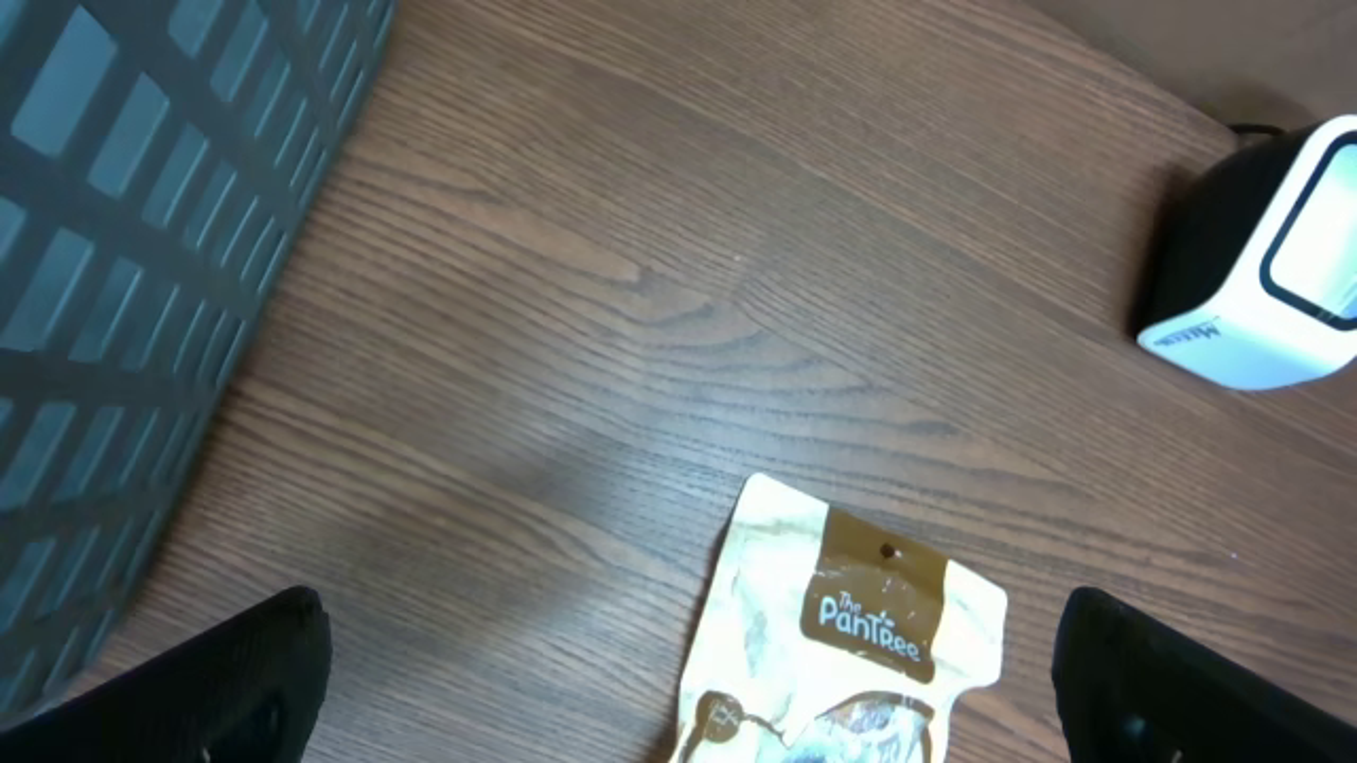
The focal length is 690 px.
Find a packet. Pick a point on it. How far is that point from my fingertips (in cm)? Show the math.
Where the fingertips would meet: at (674, 626), depth ≈ 9.5 cm
Packet: at (851, 628), depth ≈ 33.0 cm
Forward = object depth - fingertip depth = 33.0 - 9.5 = 23.5 cm
Right of the fingertips ≈ 8.2 cm
Down from the fingertips ≈ 8.4 cm
Total distance = √(forward² + right² + down²) = √(23.5² + 8.2² + 8.4²) = 26.3 cm
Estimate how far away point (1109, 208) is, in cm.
40.5
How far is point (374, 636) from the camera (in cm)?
29.5
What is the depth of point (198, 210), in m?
0.21
